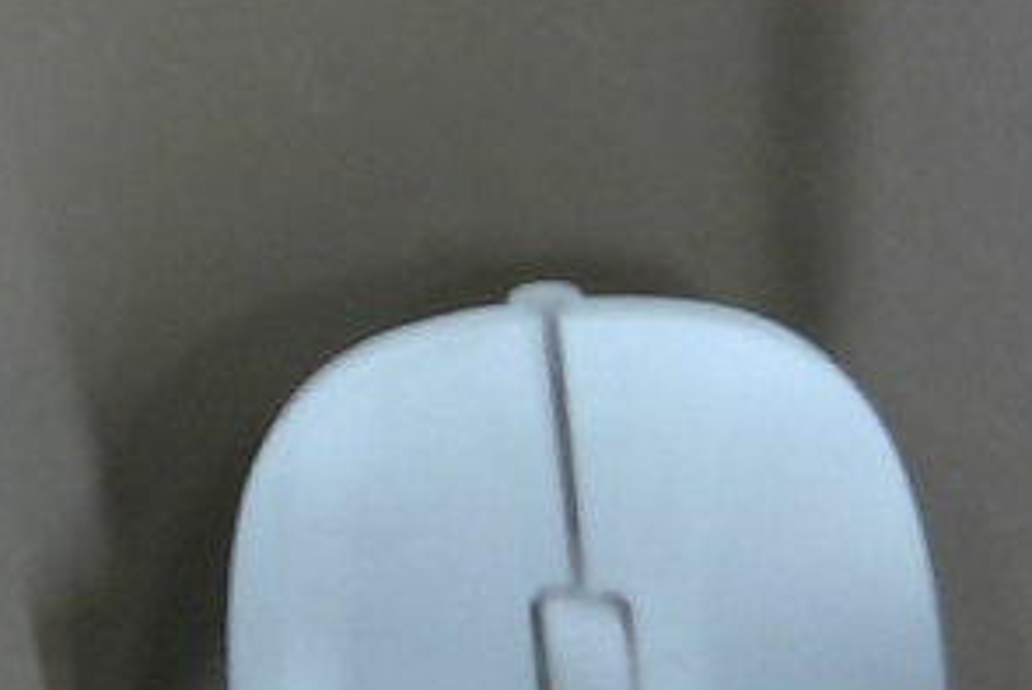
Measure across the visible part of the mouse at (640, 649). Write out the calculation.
Real size ~ 5.6 cm
Endpoints: (229, 649), (939, 649)
Apparent size = 939 - 229 = 710 px
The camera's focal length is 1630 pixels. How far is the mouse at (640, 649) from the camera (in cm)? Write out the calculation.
Depth = focal length * real size / apparent size = 1630 * 5.6 / 710 = 12.9 cm
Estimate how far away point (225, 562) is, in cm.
14.9
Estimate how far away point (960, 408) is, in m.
0.143
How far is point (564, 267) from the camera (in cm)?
14.0
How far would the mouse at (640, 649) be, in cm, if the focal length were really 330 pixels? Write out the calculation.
Depth = focal length * real size / apparent size = 330 * 5.6 / 710 = 2.6 cm
